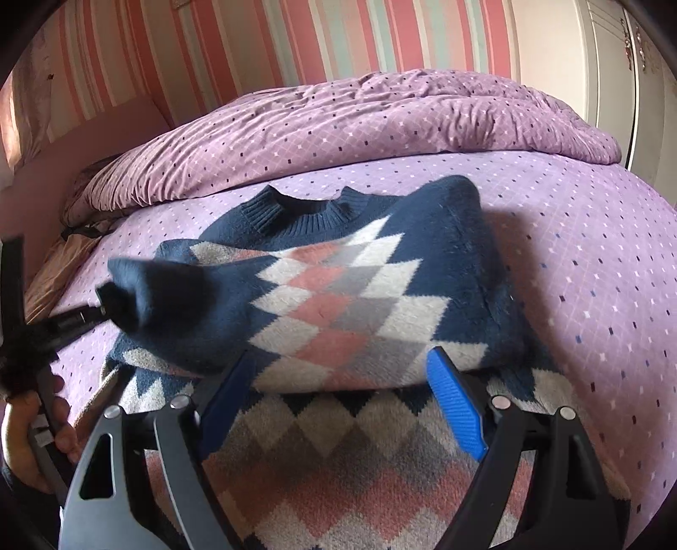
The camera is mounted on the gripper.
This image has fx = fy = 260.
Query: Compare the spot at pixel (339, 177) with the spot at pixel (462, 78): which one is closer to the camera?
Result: the spot at pixel (339, 177)
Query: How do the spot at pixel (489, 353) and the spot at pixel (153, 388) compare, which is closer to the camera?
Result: the spot at pixel (489, 353)
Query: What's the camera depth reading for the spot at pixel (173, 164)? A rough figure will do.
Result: about 52 centimeters
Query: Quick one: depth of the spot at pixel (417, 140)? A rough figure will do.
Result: about 46 centimeters
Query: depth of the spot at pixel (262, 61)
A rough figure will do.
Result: about 101 centimeters
